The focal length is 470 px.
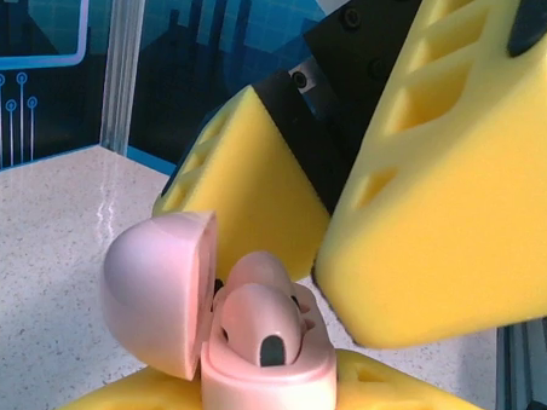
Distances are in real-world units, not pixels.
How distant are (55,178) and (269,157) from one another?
0.656m

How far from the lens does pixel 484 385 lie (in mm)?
508

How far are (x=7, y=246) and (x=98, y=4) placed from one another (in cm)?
43.8

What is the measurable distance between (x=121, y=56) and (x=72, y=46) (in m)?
0.093

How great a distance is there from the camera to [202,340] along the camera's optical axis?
0.229ft

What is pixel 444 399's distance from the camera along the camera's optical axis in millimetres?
69

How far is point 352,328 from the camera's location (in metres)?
0.061

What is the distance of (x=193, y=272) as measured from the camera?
64mm

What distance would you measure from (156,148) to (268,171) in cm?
78.9

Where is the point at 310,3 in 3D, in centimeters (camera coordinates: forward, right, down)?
(68.2, 5.3, -29.2)

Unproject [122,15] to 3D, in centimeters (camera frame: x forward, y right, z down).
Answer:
(78.7, -25.5, -32.1)

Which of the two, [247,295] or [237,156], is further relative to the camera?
[237,156]

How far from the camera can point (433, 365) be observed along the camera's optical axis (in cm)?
51.6

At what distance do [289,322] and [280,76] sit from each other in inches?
3.28

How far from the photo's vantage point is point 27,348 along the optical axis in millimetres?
404

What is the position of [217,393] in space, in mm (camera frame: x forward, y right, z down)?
(63, -8, 25)

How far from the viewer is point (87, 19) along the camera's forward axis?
29.48 inches

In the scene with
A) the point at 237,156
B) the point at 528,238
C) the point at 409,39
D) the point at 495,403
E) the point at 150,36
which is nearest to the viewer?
the point at 528,238

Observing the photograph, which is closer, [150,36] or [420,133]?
[420,133]

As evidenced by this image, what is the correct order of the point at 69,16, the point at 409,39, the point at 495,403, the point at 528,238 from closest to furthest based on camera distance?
the point at 528,238 < the point at 409,39 < the point at 495,403 < the point at 69,16

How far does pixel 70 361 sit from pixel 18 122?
0.452 meters

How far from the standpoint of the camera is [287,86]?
13.2cm

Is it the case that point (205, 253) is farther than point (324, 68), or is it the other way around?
point (324, 68)
